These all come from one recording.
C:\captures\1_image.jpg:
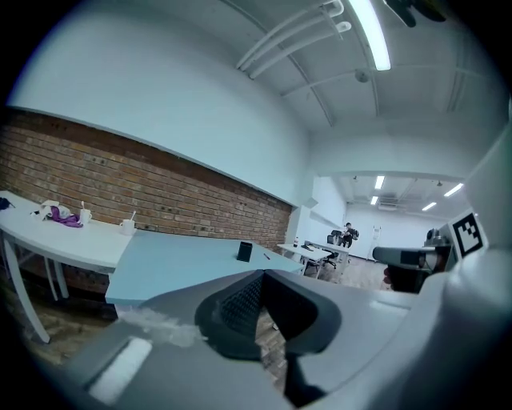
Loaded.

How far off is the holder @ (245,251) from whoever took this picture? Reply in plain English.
In camera coordinates, the holder @ (245,251) has a depth of 2.5 ft.
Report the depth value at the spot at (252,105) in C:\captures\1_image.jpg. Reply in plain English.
The distance from the camera to the spot at (252,105) in C:\captures\1_image.jpg is 3.8 ft.
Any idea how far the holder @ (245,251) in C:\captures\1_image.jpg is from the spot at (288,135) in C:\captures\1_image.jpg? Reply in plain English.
The straight-line distance between the holder @ (245,251) in C:\captures\1_image.jpg and the spot at (288,135) in C:\captures\1_image.jpg is 5.6 ft.
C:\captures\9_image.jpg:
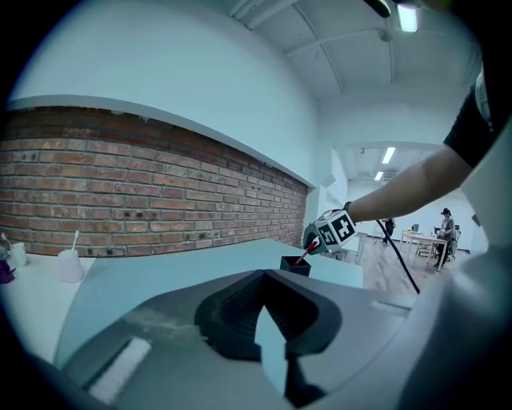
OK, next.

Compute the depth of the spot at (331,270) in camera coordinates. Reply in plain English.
The camera depth at the spot at (331,270) is 1.8 ft.
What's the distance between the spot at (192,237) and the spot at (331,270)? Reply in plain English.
Taking depth into account, the spot at (192,237) and the spot at (331,270) are 2.5 ft apart.
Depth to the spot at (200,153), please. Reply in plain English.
The estimated depth of the spot at (200,153) from the camera is 2.0 ft.
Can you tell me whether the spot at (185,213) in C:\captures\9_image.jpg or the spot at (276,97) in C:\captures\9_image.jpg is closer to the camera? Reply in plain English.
Of the spot at (276,97) in C:\captures\9_image.jpg and the spot at (185,213) in C:\captures\9_image.jpg, the one nearer the lens is the spot at (185,213) in C:\captures\9_image.jpg.
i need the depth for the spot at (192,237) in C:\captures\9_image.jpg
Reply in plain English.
Looking through the camera, the spot at (192,237) in C:\captures\9_image.jpg is about 2.0 ft away.
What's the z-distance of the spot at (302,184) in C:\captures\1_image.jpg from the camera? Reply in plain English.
Relative to the camera, the spot at (302,184) in C:\captures\1_image.jpg sits at a depth of 6.6 ft.
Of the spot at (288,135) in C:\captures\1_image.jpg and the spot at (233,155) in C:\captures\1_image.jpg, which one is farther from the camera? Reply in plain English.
Of the spot at (233,155) in C:\captures\1_image.jpg and the spot at (288,135) in C:\captures\1_image.jpg, the one sitting further away is the spot at (288,135) in C:\captures\1_image.jpg.
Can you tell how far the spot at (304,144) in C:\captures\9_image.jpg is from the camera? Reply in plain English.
The estimated depth of the spot at (304,144) in C:\captures\9_image.jpg from the camera is 4.1 ft.
